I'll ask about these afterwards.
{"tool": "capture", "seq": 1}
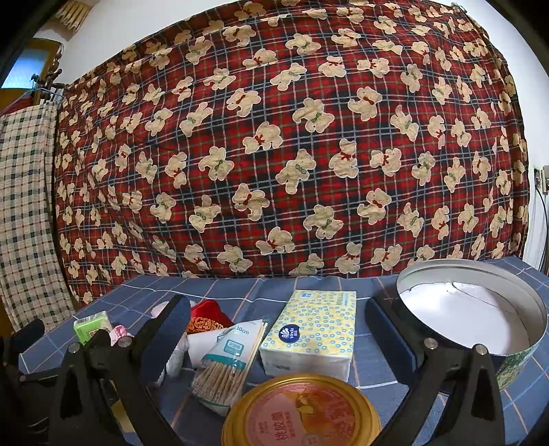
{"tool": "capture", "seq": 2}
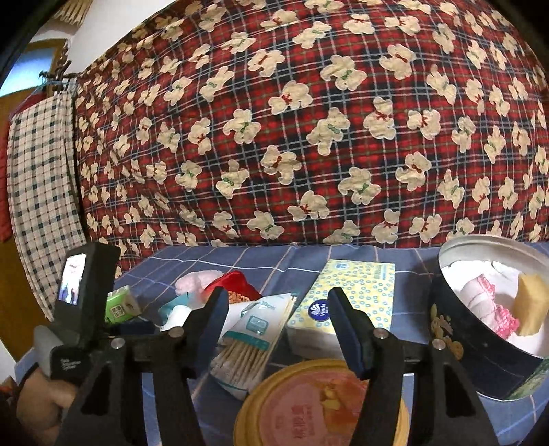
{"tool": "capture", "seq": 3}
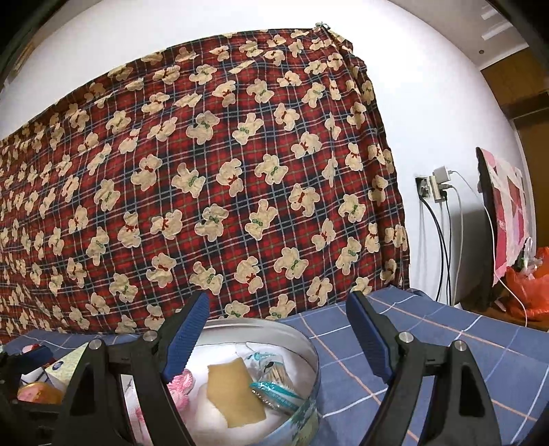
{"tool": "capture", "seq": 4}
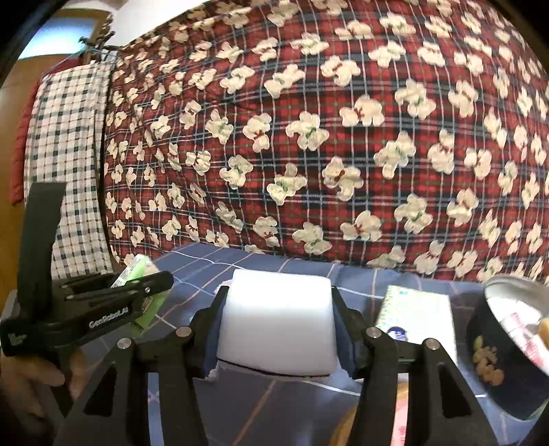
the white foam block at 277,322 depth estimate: 3.7in.
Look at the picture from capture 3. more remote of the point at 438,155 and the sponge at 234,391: The point at 438,155.
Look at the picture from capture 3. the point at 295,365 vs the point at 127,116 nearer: The point at 295,365.
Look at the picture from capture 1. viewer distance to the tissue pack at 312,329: 8.1in.
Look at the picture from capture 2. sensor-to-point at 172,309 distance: 9.7in.
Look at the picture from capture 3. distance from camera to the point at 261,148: 17.6in.
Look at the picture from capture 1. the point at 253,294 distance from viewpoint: 15.5in.
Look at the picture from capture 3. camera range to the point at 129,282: 14.6in.
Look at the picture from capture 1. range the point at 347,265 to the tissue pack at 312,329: 10.3in.
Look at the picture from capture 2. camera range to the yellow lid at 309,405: 3.9in.
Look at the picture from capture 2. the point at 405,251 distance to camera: 14.0in.
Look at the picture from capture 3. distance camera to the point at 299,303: 18.5in.
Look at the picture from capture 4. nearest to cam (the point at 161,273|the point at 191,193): The point at 161,273.
